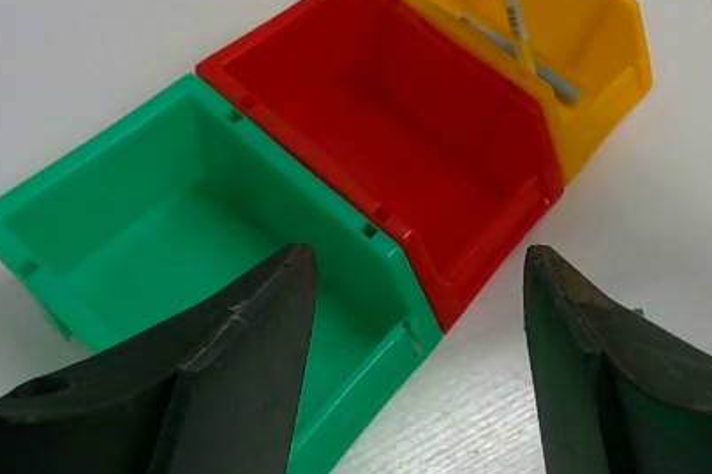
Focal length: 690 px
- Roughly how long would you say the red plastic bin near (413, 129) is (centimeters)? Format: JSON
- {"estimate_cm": 17.9}
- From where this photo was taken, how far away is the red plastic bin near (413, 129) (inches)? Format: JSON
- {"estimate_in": 17.4}
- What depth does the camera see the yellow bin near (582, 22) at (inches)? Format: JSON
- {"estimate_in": 18.2}
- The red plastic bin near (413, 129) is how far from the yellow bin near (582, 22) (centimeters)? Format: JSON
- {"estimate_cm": 13.6}
